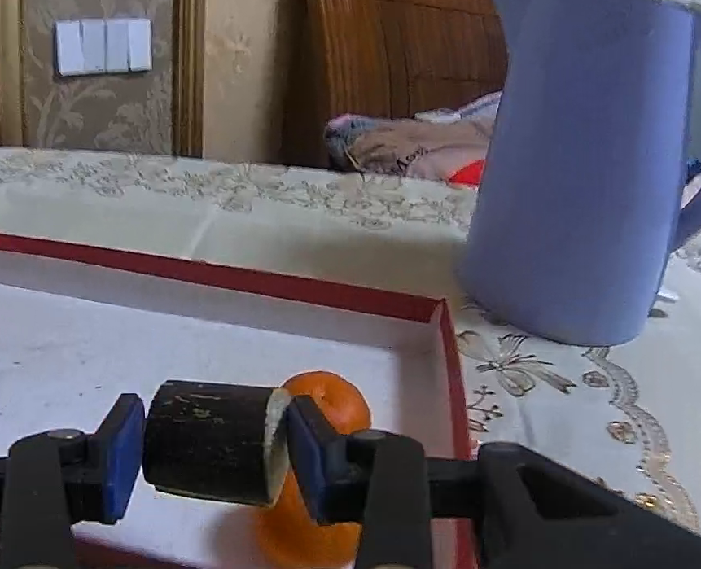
distance camera to the tall blue jug at (590,159): 35 centimeters
lens-to-point at (639,134) distance: 34 centimeters
the point at (423,324) depth (from camera): 33 centimeters
depth reading for the point at (151,122): 103 centimeters
farther target (the point at (203,242), the point at (519,133)): the point at (203,242)
